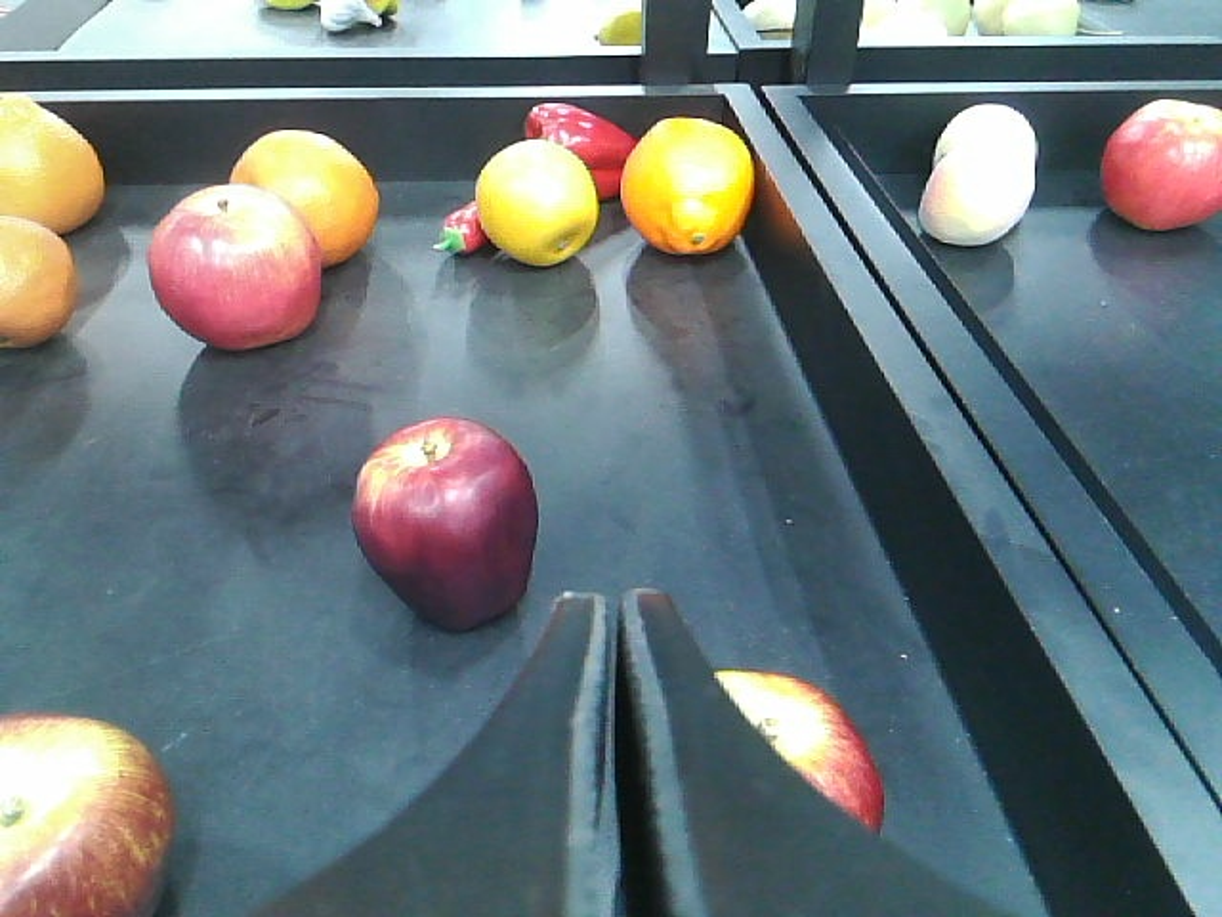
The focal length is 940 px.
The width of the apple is 8.7 centimetres.
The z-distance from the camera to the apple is 35.7 centimetres.
